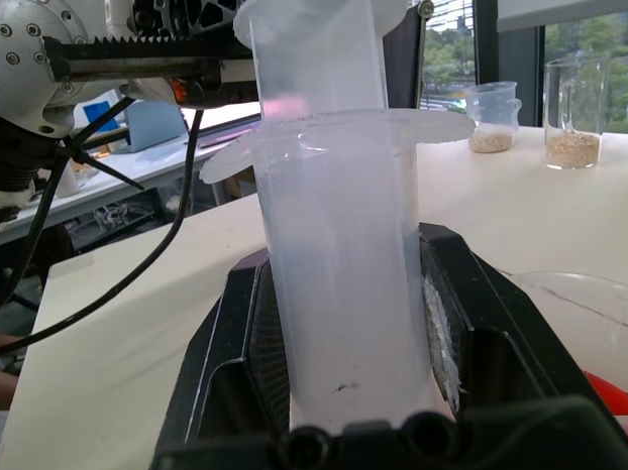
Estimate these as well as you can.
Taking depth into account, the surface at [383, 171] and the pale plunger located at [314, 48] are 3 cm apart.
Seen from the camera, the pale plunger located at [314, 48] lies at a depth of 8 cm.
From where the picture was taken, the surface at [334, 23] is about 8 cm away.
